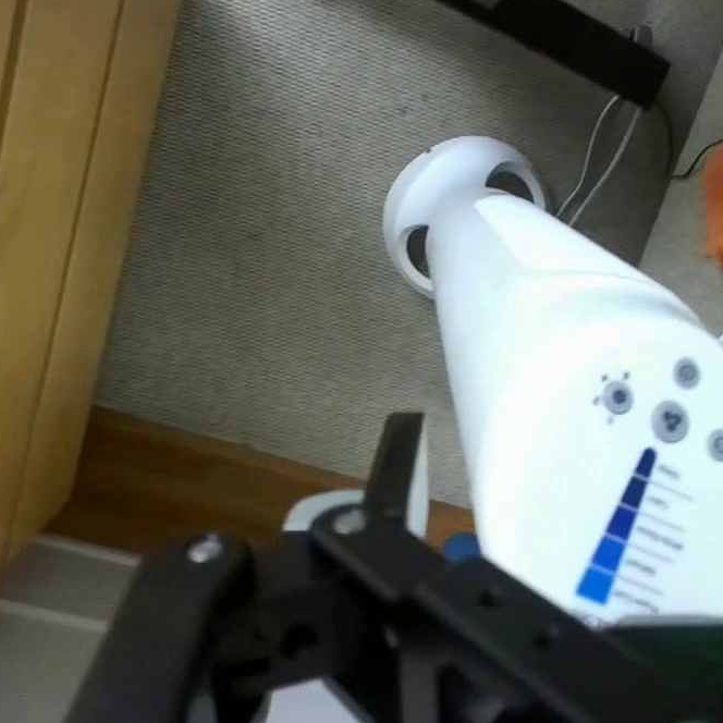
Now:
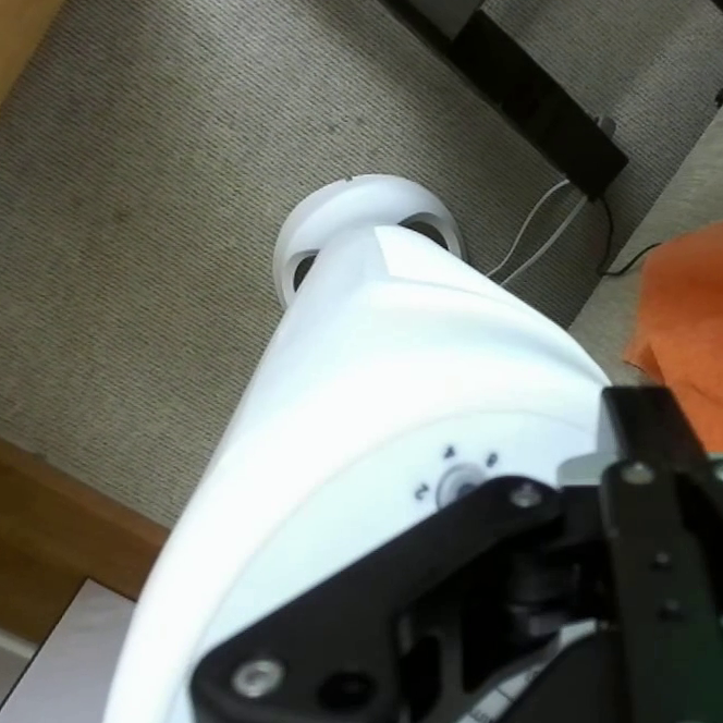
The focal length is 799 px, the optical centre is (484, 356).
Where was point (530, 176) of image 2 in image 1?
[585, 103]
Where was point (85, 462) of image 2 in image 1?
[282, 441]
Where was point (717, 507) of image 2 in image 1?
on the gripper
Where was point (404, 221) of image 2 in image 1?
[490, 177]
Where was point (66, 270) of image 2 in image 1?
[225, 292]
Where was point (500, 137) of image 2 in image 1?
[549, 74]
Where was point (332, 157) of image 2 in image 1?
[410, 135]
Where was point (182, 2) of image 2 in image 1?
[251, 41]
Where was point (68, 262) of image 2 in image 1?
[224, 286]
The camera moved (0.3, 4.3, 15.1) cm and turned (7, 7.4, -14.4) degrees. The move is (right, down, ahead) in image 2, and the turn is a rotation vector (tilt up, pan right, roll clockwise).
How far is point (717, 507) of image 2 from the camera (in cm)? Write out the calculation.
Same point in image 1: it moves with the camera, so can't triangulate
Depth by eye ≈ 11.9 cm
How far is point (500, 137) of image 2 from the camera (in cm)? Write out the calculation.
Same point in image 1: (549, 74)
Lens distortion: small
Corrected for the turn = (549, 74) rotated by (-7, -7.4, 14.4) degrees = (500, 192)
Shift in y = 192 − 137 = 55 px
Pixels from centre = 192 − 356 = -164 px
Depth = (focal length × move down − pixels from centre × move ahead) ÷ shift = (799 × 4.3 − (-164) × 15.1) ÷ 55 = (3435.7 − (-2476.4)) ÷ 55 = 5912.1 ÷ 55 = 107.5 cm
